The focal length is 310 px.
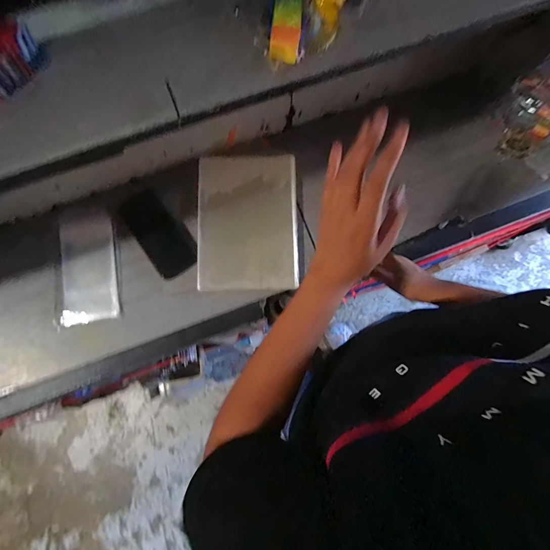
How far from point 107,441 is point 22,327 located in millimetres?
962

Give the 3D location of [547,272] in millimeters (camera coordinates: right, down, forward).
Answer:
(1224, -10, 1375)

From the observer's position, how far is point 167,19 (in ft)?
1.116

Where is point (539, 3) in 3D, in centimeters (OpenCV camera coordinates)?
(30.3, -31.0, 35.1)

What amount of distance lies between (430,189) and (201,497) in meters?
0.712

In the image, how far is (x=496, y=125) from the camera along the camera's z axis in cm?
59.6

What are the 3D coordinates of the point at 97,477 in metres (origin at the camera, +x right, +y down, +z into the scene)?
(-0.712, 0.814, 1.229)

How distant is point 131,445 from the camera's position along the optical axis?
1310 mm

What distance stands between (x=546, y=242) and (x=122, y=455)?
2.094 metres

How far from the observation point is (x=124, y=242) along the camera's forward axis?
1.915ft

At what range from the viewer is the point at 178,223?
57.9cm

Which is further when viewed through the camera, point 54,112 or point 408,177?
point 408,177

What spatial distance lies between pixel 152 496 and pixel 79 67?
1459 millimetres

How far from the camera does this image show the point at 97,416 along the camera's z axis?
1.266 meters

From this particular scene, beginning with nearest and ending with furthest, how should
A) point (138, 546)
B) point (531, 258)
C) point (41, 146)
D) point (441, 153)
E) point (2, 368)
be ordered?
point (41, 146) → point (2, 368) → point (441, 153) → point (138, 546) → point (531, 258)

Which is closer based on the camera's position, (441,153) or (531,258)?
(441,153)

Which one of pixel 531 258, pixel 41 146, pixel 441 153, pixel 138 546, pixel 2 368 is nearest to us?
pixel 41 146

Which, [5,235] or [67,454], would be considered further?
[67,454]

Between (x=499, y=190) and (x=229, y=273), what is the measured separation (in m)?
0.593

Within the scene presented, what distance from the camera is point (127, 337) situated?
1.844ft

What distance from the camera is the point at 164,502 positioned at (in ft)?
4.029

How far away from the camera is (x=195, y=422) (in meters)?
1.288

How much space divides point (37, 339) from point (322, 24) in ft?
2.141
